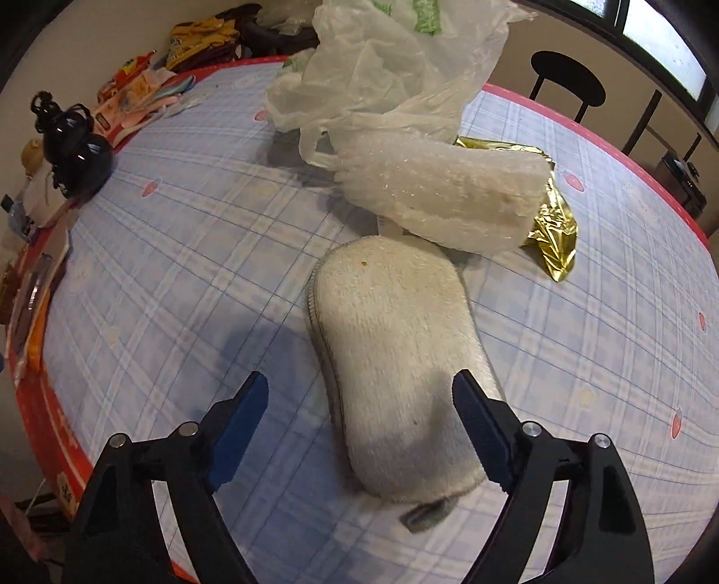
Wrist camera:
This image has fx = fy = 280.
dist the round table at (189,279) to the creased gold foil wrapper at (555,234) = 27.1 cm
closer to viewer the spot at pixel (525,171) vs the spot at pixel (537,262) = the spot at pixel (525,171)
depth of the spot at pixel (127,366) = 15.7 cm
